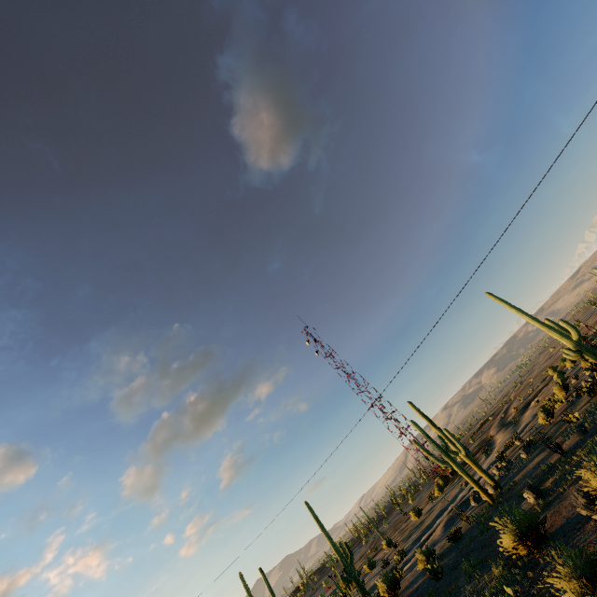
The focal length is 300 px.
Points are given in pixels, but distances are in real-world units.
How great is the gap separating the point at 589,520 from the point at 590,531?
938 millimetres

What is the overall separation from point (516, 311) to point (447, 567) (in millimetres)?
18980

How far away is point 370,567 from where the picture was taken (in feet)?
161

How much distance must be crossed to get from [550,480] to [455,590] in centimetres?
877

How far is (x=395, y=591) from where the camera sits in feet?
78.2

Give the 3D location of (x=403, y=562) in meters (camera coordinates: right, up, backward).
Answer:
(11.79, -29.71, -33.53)

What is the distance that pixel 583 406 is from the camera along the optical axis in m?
26.8

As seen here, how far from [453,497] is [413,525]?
16.8m

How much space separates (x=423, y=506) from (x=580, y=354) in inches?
2604

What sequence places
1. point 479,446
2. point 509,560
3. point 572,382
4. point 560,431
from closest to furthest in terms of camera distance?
1. point 509,560
2. point 560,431
3. point 572,382
4. point 479,446

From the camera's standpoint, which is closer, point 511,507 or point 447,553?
point 511,507

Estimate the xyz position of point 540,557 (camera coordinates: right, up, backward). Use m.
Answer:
(10.28, -11.00, -12.68)

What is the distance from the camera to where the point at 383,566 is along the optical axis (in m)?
40.8

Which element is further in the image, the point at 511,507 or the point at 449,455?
the point at 449,455

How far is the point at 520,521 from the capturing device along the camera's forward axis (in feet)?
44.0

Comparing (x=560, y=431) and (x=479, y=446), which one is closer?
(x=560, y=431)

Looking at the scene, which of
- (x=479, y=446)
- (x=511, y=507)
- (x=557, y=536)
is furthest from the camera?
(x=479, y=446)

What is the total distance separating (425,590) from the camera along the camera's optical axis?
20.3 meters

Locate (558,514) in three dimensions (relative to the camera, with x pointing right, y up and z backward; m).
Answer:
(12.69, -10.55, -14.58)

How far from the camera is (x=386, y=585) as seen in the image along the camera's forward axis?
2400cm

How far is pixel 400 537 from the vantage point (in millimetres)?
56562

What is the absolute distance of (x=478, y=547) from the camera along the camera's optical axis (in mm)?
19406

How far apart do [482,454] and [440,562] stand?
47362 millimetres
